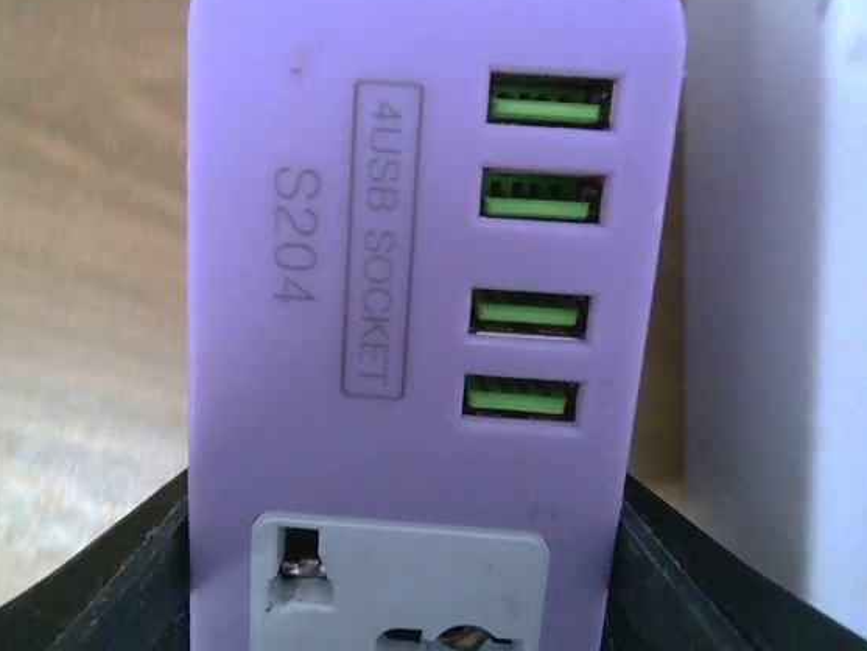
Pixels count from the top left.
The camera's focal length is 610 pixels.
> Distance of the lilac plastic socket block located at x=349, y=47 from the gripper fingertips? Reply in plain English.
The lilac plastic socket block located at x=349, y=47 lies roughly 6.7 cm from the fingertips.
